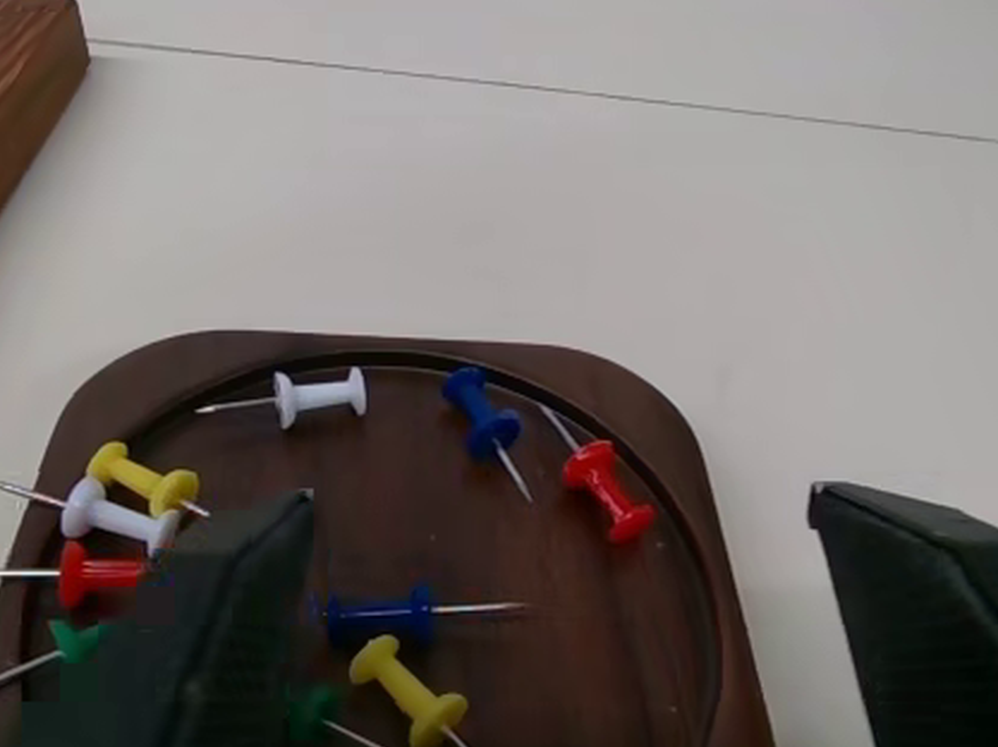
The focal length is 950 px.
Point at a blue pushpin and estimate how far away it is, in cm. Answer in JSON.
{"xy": [494, 427], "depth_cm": 14.7}
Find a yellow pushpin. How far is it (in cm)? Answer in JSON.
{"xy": [436, 714], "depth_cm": 11.7}
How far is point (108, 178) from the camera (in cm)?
18.7
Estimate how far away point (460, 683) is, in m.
0.13
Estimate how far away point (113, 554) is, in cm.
12.7
